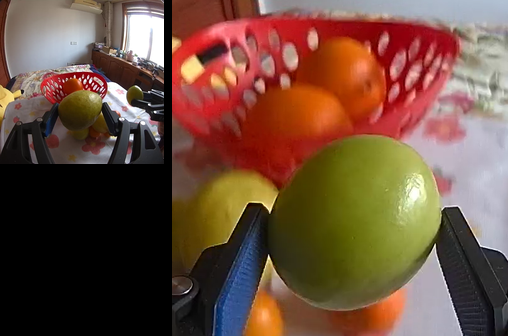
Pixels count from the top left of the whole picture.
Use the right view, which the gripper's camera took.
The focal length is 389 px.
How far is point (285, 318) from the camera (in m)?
0.207
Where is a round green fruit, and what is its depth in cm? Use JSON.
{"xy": [357, 220], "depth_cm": 9.4}
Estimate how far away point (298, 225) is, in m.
0.098
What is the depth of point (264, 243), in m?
0.108
